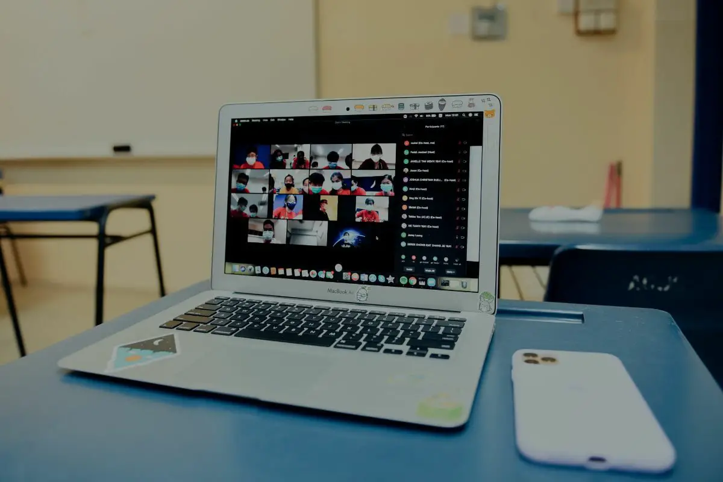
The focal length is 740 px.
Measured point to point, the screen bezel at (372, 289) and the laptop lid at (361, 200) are 0.092 m apart.
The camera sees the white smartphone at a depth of 0.521 m.
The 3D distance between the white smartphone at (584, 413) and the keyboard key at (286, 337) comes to 0.267 m.
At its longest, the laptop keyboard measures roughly 0.275 m.
